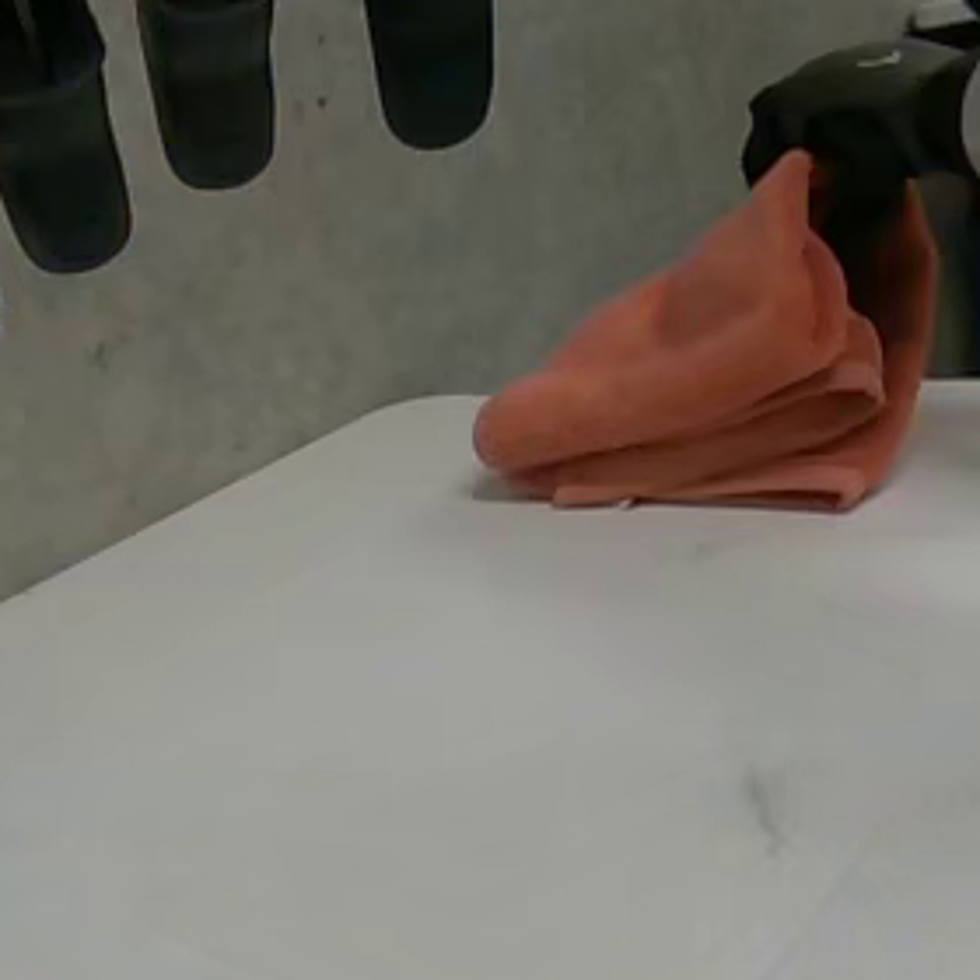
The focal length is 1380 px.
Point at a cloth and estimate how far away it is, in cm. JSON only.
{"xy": [694, 390], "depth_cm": 60.9}
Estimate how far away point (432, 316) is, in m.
1.03
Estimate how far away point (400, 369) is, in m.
1.01
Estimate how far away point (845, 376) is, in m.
0.60
